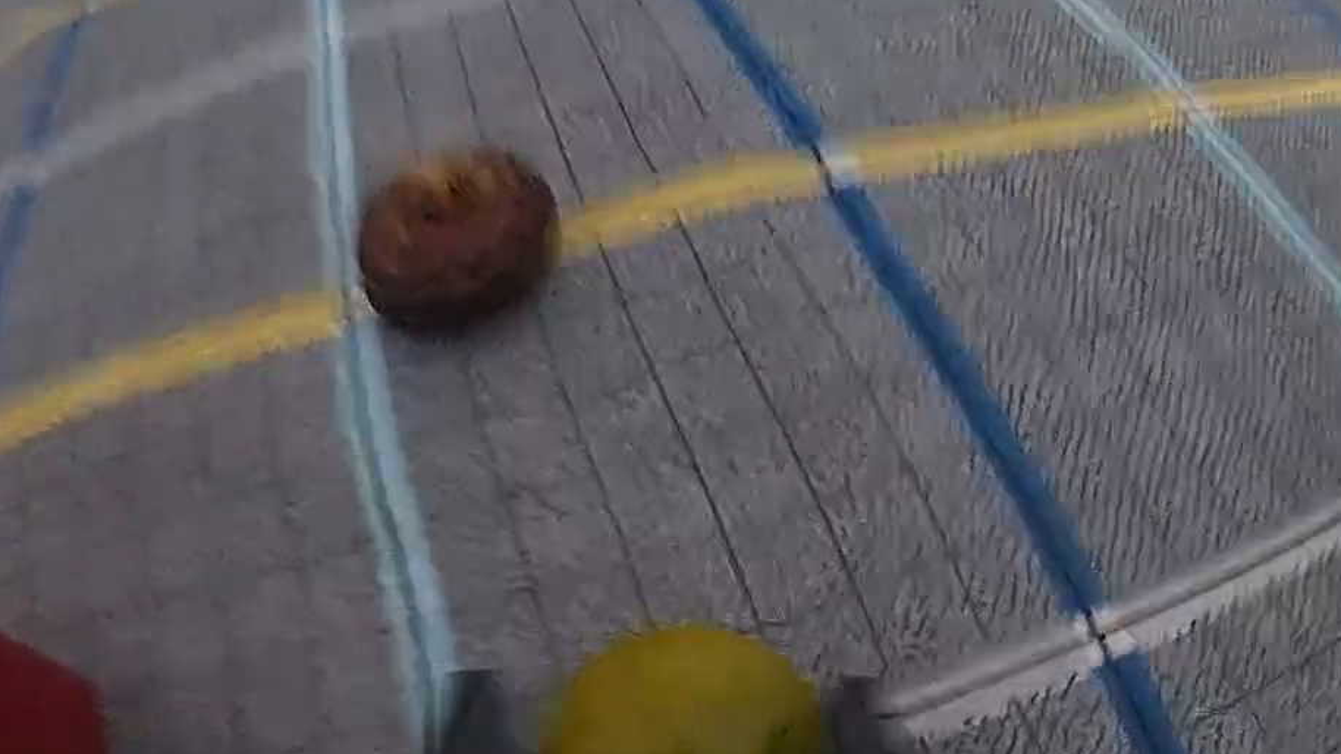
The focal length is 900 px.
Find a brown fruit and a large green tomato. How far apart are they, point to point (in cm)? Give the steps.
Brown fruit: pixel (455, 239), depth ≈ 15.7 cm
Large green tomato: pixel (675, 737), depth ≈ 10.0 cm
Difference in the image plane ≈ 8.1 cm
Depth difference = 15.7 - 10.0 = 5.7 cm
Total distance = √(difference in the image plane² + depth difference²) = √(8.1² + 5.7²) = 9.9 cm
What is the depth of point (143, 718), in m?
0.137
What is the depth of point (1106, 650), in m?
0.131
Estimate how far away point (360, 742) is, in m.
0.133
